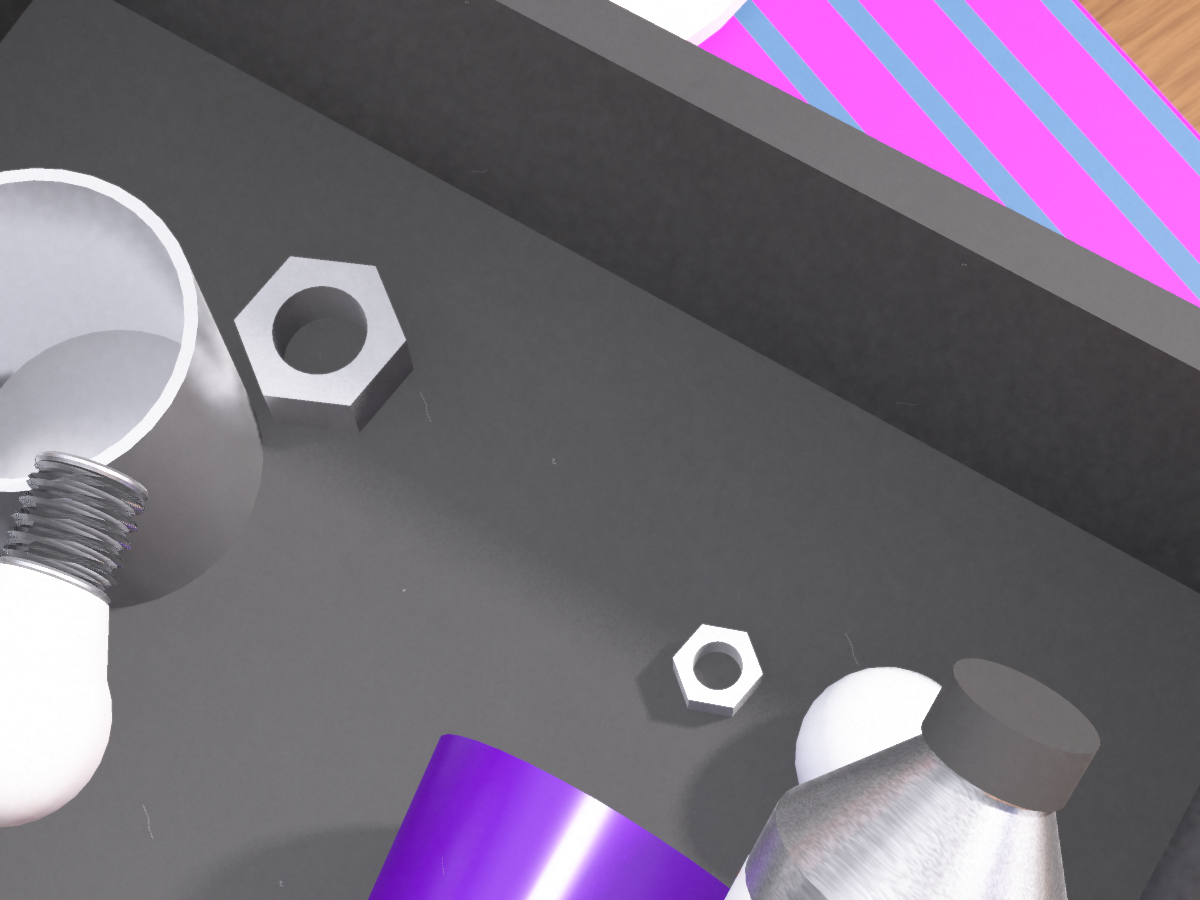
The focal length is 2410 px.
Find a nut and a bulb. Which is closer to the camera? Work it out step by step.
Nut: at (304, 304), depth ~ 62.3 cm
Bulb: at (58, 630), depth ~ 48.8 cm
Compare the depths: 48.8 < 62.3
Closer to the camera: bulb
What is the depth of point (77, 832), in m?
0.590
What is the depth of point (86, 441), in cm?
62.0
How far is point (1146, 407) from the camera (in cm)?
52.8
